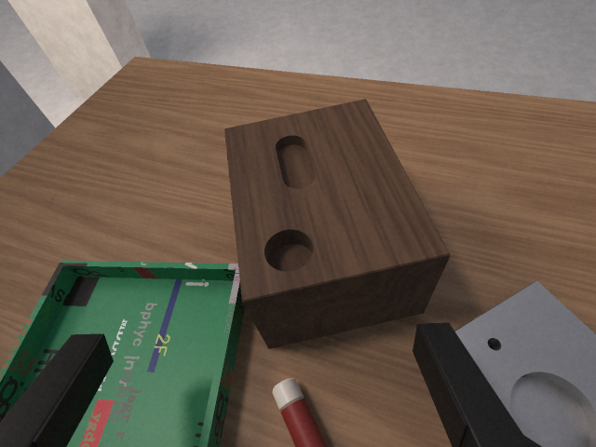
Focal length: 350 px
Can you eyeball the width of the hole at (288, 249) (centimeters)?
2 centimeters

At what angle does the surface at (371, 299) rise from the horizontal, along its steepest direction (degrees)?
90°

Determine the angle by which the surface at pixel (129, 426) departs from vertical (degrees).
90°

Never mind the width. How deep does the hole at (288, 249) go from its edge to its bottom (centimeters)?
1 centimeter

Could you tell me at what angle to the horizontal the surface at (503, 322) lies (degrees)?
0°

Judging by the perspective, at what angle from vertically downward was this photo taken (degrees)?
37°

